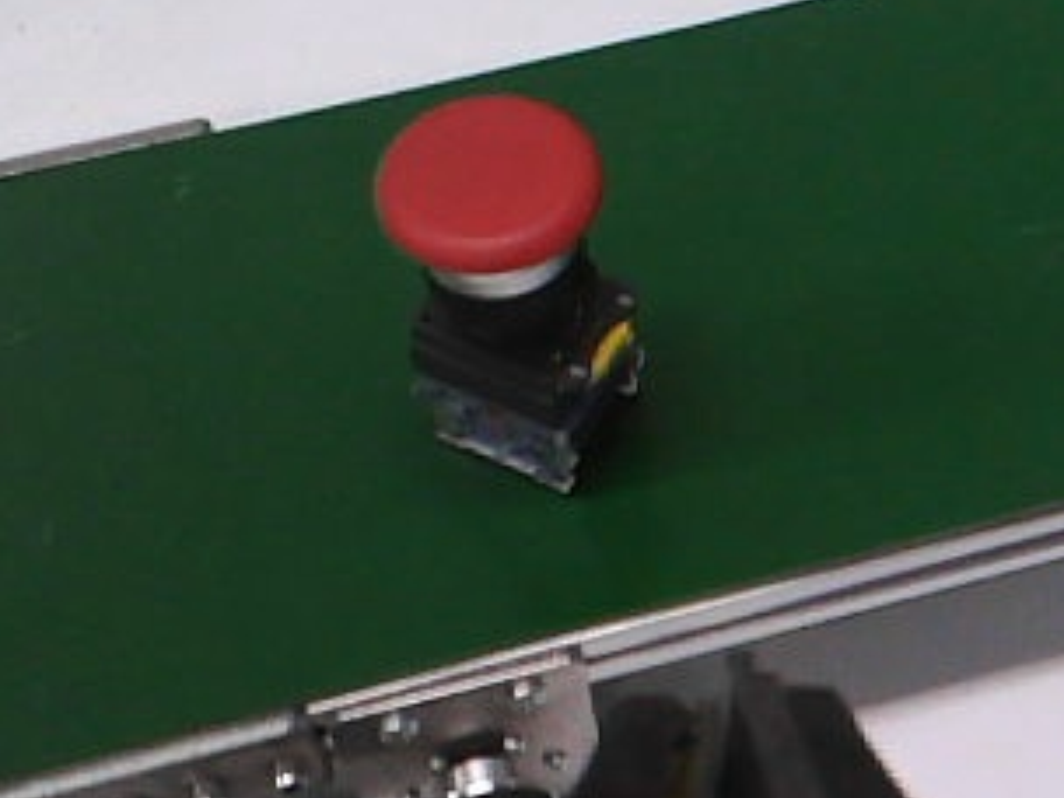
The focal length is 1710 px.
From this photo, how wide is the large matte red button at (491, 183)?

37 millimeters.

